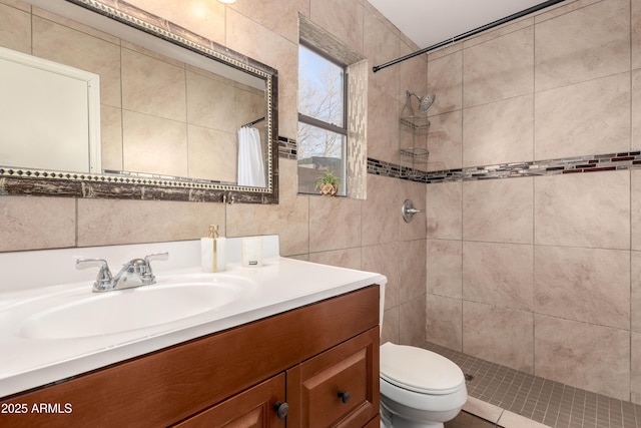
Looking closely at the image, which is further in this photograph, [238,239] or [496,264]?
[496,264]

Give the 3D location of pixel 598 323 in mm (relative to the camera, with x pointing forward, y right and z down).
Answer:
(1889, 1750, 687)

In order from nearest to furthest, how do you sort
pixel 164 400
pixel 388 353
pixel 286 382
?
pixel 164 400 → pixel 286 382 → pixel 388 353

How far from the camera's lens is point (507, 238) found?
2213 mm

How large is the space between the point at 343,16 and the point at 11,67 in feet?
5.31

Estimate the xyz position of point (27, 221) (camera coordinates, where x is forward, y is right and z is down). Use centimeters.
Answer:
(81, -79, 2)

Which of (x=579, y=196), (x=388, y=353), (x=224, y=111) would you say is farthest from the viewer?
(x=579, y=196)

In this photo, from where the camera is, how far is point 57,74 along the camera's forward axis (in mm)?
859

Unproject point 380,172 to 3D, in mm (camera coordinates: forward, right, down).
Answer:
(2086, 414, -286)

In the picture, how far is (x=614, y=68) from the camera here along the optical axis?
72.3 inches

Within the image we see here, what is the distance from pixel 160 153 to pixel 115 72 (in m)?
0.28

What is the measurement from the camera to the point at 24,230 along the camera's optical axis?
2.66 ft

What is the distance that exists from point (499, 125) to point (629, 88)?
685mm

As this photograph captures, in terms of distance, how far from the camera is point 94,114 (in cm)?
92

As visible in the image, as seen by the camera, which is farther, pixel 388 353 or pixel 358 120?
pixel 358 120

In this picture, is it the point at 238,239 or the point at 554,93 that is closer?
the point at 238,239

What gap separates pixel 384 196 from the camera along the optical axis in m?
2.12

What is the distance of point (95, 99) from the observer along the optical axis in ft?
3.03

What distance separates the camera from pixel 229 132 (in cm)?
124

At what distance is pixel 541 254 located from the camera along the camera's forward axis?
2076 millimetres

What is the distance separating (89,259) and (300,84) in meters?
1.47

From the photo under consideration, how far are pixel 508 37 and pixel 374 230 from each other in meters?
1.75

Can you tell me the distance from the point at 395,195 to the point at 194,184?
151 centimetres
